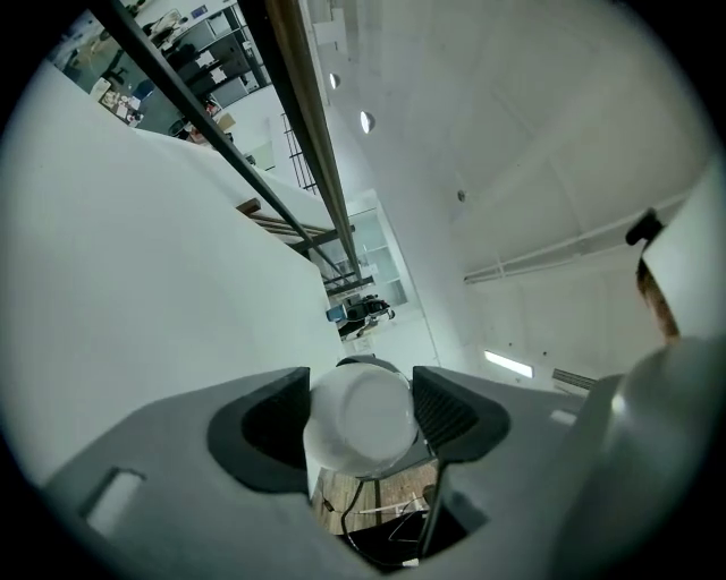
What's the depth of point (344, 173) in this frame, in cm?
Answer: That's 449.3 cm.
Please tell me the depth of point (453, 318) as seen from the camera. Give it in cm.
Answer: 409.8 cm, roughly.
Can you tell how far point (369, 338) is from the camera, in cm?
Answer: The depth is 380.3 cm.
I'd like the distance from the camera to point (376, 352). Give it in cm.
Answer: It's 410.1 cm away.
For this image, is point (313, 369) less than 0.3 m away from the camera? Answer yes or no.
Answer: no
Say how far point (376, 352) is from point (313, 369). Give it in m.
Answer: That's roughly 3.886 m.
